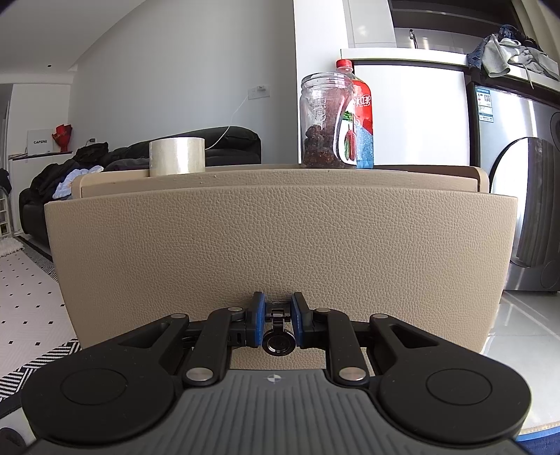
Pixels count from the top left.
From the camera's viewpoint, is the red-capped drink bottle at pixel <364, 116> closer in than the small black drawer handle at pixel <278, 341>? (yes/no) no
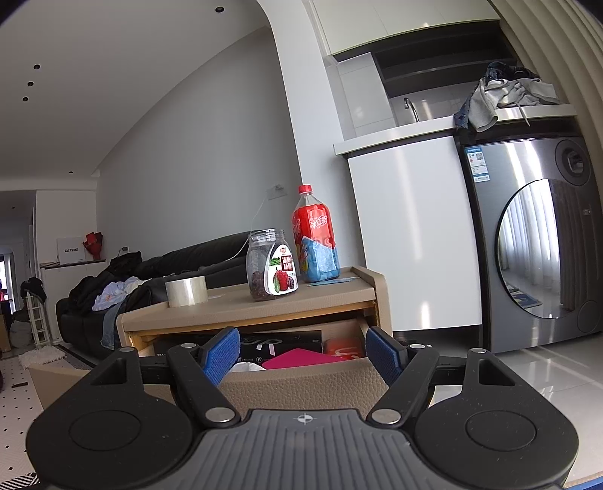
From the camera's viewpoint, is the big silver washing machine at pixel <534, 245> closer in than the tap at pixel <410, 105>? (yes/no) yes
